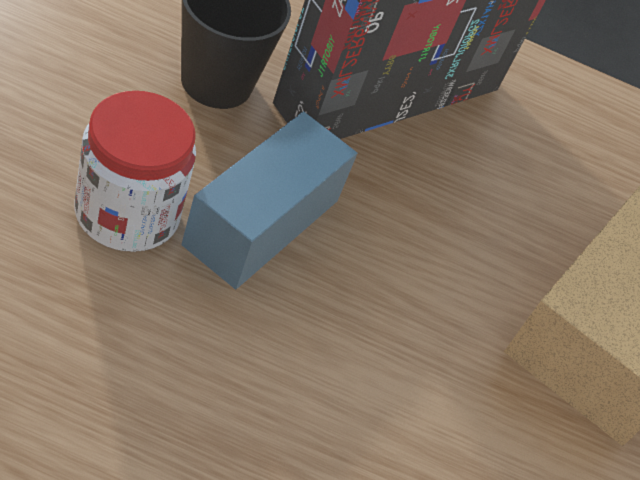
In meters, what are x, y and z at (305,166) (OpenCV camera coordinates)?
(-0.011, -0.054, 0.818)

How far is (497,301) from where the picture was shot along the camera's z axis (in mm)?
866

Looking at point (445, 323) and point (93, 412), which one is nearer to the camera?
point (93, 412)

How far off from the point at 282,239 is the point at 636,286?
26.1 cm

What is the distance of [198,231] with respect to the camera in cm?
79.8

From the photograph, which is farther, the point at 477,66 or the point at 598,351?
the point at 477,66

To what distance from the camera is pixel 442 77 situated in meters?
0.939

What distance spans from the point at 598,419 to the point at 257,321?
0.259 meters

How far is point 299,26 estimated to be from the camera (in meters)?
0.862

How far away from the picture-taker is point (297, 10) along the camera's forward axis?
3.320ft

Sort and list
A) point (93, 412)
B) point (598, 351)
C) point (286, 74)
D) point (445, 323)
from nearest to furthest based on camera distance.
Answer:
point (93, 412)
point (598, 351)
point (445, 323)
point (286, 74)

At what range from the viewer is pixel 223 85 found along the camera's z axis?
88.7cm

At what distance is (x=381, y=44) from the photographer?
0.847 m

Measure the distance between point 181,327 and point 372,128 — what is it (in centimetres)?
26.5

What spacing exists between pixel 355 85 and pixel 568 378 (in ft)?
0.906

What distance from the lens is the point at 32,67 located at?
0.891 meters

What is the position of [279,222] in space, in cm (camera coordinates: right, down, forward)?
(-2.9, -1.2, 78.9)

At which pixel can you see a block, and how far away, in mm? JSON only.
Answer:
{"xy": [267, 199], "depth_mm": 790}

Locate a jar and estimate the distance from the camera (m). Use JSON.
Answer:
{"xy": [134, 170], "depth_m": 0.735}
